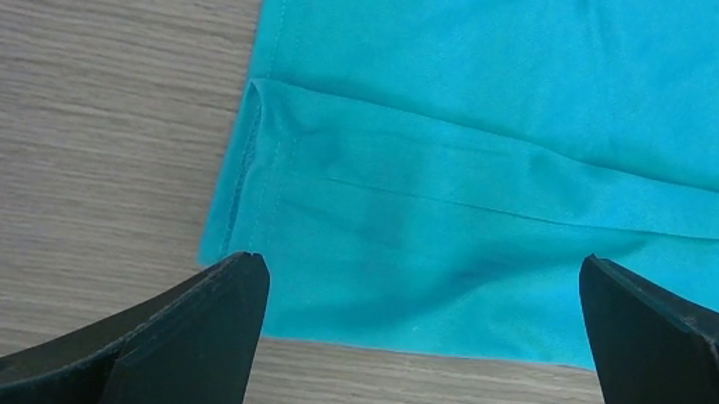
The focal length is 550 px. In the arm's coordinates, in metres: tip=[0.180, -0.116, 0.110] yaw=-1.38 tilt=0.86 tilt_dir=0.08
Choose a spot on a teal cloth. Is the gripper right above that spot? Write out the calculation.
Teal cloth: at (522, 70)
Spot straight below the gripper: (397, 241)
Offset right in the picture: about 0.055 m
Offset up in the picture: about 0.077 m
Picture right, in the arm's axes = (cos(yaw), sin(yaw)) = (cos(-1.38), sin(-1.38)) = (0.190, -0.982)
Picture up, in the arm's axes = (-sin(yaw), cos(yaw)) = (0.982, 0.190)
Move = offset right * picture right + offset up * picture up = 0.055 * (0.190, -0.982) + 0.077 * (0.982, 0.190) = (0.086, -0.039) m
Target = tip + move = (0.180, -0.116) + (0.086, -0.039) = (0.266, -0.155) m
Distance to move = sqrt(0.086^2 + (-0.039)^2) = 0.094 m
Lined up (within 0.02 m)? 0.094 >= 0.02, so no
